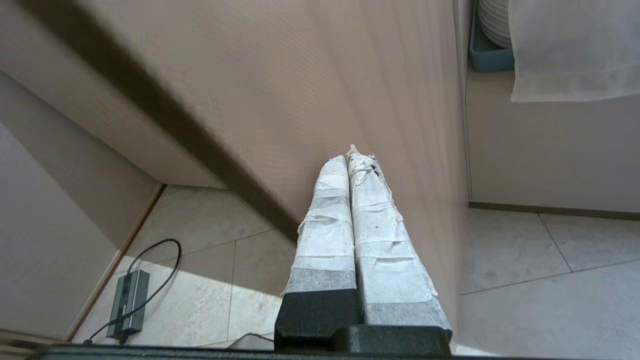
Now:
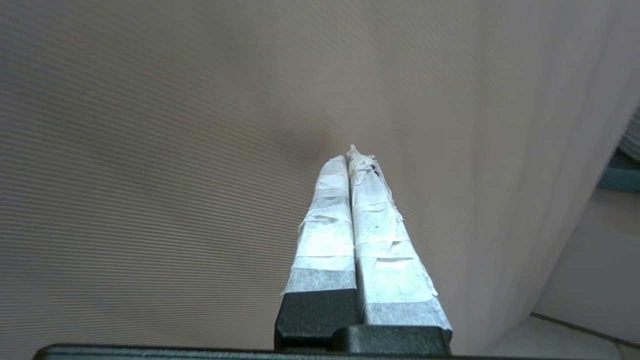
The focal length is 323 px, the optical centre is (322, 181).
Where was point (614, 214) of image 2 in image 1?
[490, 89]
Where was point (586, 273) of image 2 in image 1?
[490, 147]
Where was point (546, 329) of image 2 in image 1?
[484, 216]
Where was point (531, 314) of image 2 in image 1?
[469, 203]
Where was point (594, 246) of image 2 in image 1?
[485, 118]
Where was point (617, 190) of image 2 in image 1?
[491, 72]
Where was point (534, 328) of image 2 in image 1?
[475, 217]
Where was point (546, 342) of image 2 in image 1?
[485, 225]
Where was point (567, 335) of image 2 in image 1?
[500, 216]
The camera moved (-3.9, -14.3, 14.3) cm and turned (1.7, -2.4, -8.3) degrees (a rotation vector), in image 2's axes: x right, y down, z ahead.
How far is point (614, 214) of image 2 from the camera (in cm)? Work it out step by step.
Same point in image 1: (490, 89)
Lens distortion: small
With the camera's turn undone = (490, 89) rotated by (-1.7, 2.4, 8.3) degrees = (517, 124)
Parallax in x = 517 - 614 = -97 px
Pixels from centre = 517 - 322 = 195 px
Depth = (focal length * move right - pixels from centre * move ahead) / parallax = (323 * (-3.9) - 195 * 14.3) / (-97) = (-1259.7 - 2788.5) / (-97) = -4048.2 / (-97) = 41.7 cm
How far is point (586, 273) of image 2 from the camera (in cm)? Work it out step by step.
Same point in image 1: (490, 147)
Lens distortion: small
With the camera's turn undone = (490, 147) rotated by (-1.7, 2.4, 8.3) degrees = (510, 182)
Parallax in y = 182 - 273 = -91 px
Pixels from centre = 182 - 181 = 1 px
Depth = (focal length * move down - pixels from centre * move ahead) / parallax = (323 * (-14.3) - 1 * 14.3) / (-91) = (-4618.9 - 14.3) / (-91) = -4633.2 / (-91) = 50.9 cm
